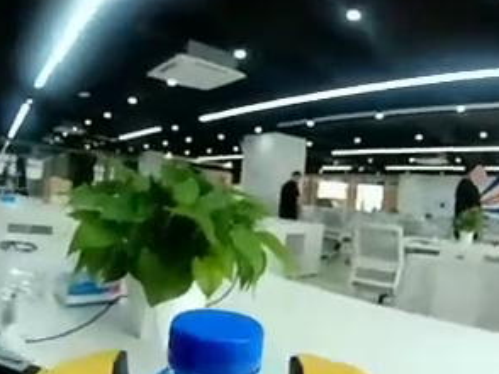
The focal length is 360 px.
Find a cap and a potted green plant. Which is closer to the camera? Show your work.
Cap: pixel (216, 345), depth ≈ 12.6 cm
Potted green plant: pixel (173, 232), depth ≈ 52.9 cm
Comparison: 12.6 < 52.9
Answer: cap
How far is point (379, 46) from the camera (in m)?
3.07
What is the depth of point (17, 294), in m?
0.71
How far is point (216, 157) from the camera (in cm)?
552.6
